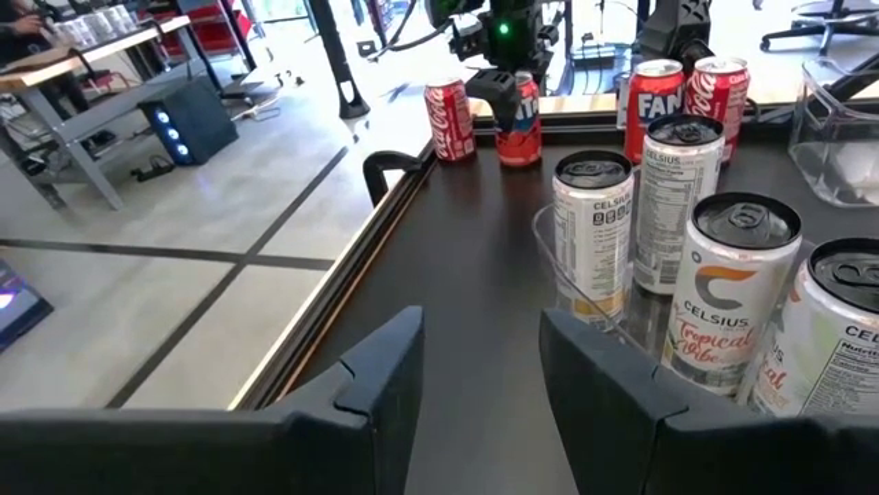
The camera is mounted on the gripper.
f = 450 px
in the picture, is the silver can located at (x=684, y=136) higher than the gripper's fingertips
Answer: Yes
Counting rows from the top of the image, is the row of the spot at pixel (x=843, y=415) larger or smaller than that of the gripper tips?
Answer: Larger
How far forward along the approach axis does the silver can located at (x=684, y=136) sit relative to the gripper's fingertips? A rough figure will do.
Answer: Approximately 249 mm
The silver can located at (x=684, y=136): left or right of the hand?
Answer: Right
